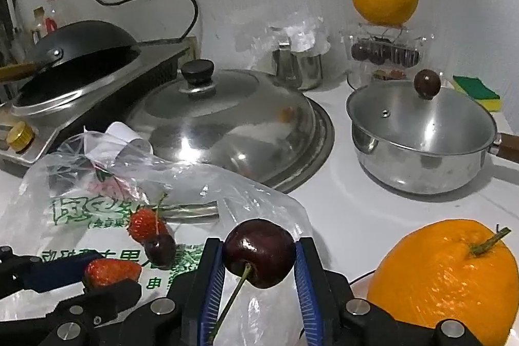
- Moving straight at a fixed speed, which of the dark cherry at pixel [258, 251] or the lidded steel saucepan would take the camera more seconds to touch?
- the lidded steel saucepan
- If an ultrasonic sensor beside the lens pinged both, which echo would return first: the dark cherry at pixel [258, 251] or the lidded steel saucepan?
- the dark cherry
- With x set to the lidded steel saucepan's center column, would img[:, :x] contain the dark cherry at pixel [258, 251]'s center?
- yes
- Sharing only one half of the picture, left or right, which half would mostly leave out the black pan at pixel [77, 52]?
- right
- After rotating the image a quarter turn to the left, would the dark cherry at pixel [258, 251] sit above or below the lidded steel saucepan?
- below
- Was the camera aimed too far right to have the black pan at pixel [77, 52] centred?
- yes
